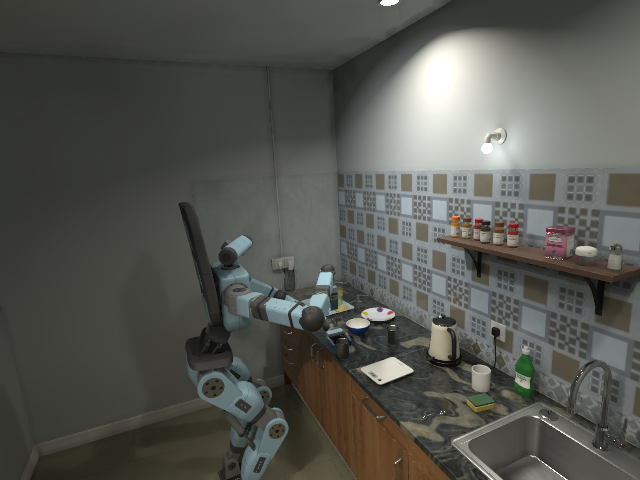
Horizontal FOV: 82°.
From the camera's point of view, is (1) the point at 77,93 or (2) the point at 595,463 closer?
(2) the point at 595,463

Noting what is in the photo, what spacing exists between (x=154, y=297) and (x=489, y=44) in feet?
8.61

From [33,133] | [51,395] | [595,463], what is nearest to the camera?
[595,463]

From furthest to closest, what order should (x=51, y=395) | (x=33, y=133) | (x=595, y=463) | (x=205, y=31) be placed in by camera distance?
(x=51, y=395) > (x=33, y=133) > (x=205, y=31) > (x=595, y=463)

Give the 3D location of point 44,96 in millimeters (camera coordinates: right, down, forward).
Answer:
(-1716, -894, 2305)

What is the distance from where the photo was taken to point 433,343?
75.41 inches

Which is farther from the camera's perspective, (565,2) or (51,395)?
(51,395)

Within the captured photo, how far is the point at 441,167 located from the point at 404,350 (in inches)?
40.85

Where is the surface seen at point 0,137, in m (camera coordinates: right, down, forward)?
(-1.943, -0.623, 2.250)

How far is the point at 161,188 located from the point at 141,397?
5.256 ft

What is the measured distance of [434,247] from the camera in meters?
2.16

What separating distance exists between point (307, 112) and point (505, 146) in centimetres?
175.4

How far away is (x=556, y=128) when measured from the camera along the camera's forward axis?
143.8cm

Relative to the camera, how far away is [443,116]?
6.478 feet

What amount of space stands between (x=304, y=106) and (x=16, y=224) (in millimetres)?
2148

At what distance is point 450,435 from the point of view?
1.42m

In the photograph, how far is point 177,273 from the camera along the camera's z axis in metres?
2.80

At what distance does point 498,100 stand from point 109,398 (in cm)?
315.8

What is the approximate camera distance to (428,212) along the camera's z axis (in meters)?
2.17

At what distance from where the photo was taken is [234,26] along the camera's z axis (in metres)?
2.00

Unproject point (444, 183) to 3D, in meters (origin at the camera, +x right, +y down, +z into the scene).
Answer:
(0.680, -0.309, 2.021)

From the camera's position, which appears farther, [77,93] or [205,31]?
[77,93]

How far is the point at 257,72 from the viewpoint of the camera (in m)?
2.80
